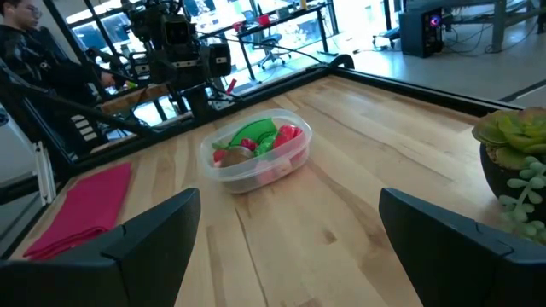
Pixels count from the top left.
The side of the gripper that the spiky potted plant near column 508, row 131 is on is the right.
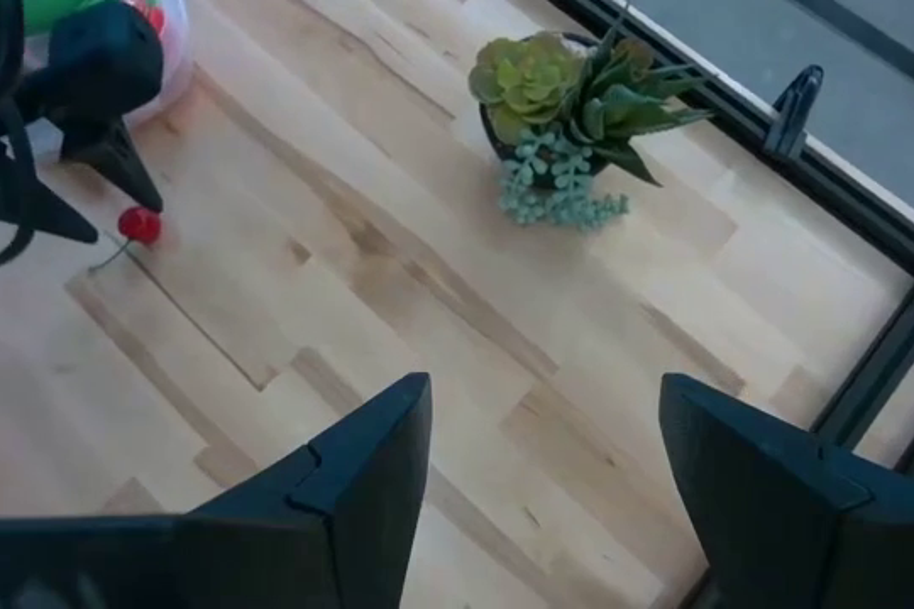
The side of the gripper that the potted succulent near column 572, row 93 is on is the right.
